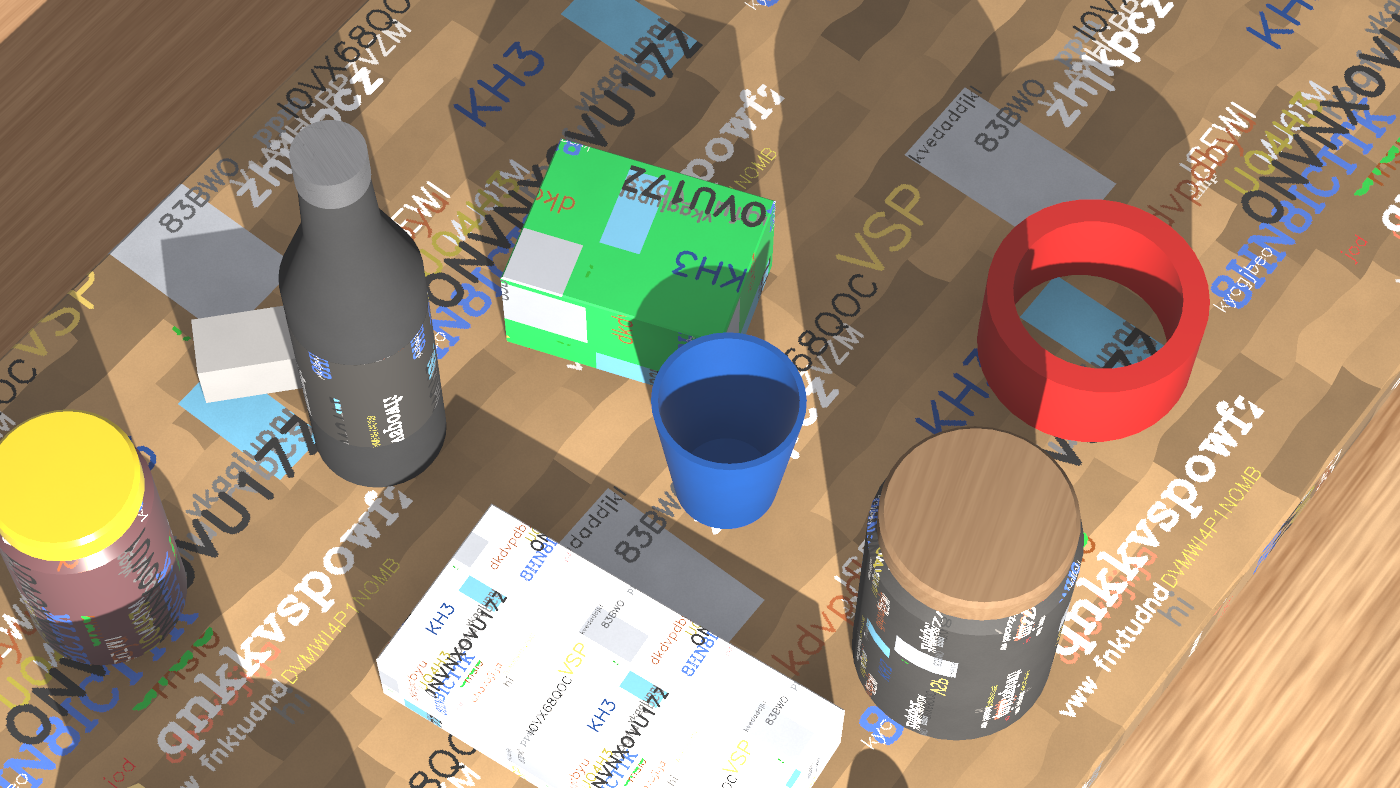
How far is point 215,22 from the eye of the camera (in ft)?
5.669

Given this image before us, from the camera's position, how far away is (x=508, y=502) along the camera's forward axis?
1.328 meters

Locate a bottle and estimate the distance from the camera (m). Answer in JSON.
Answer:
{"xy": [359, 318], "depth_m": 1.202}

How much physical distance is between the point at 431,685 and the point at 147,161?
0.613 meters

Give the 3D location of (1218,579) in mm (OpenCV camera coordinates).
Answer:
(229, 82, 1313)

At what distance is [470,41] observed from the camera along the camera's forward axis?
1444 mm

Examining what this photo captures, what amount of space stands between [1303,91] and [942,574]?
0.401 meters

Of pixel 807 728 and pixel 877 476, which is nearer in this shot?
pixel 807 728

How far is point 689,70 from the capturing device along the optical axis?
1.437m

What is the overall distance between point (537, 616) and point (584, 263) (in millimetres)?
164

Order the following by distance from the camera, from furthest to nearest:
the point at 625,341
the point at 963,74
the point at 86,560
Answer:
the point at 963,74, the point at 625,341, the point at 86,560

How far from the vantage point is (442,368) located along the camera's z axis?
1.359 meters

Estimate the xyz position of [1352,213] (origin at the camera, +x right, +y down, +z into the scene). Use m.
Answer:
(0.308, -0.085, 1.403)

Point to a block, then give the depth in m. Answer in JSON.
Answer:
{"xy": [244, 354], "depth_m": 1.330}

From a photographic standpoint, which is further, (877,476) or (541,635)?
(877,476)

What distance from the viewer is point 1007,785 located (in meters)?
1.267

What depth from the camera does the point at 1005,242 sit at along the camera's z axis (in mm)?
1338

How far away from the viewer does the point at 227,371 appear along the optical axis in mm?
1328

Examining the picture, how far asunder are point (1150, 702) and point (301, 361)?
1.303 feet
